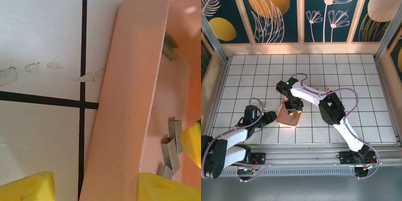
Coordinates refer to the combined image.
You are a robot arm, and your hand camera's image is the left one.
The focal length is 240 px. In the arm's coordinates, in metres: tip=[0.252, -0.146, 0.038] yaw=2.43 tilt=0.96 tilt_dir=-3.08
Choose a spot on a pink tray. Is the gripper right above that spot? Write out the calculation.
Pink tray: at (122, 103)
Where the gripper would land: (49, 175)
Offset right in the picture ≈ 0.027 m
Offset up in the picture ≈ 0.036 m
Picture right, in the arm's axes = (cos(yaw), sin(yaw)) = (cos(2.43), sin(2.43)) = (-0.757, 0.653)
Picture up, in the arm's axes = (-sin(yaw), cos(yaw)) = (-0.653, -0.757)
Move = offset right * picture right + offset up * picture up = 0.027 * (-0.757, 0.653) + 0.036 * (-0.653, -0.757) = (-0.044, -0.010) m
New position = tip + move = (0.252, -0.146) + (-0.044, -0.010) = (0.208, -0.156) m
Distance to move = sqrt((-0.044)^2 + (-0.010)^2) = 0.045 m
Lined up (within 0.02 m)? 0.045 >= 0.02, so no
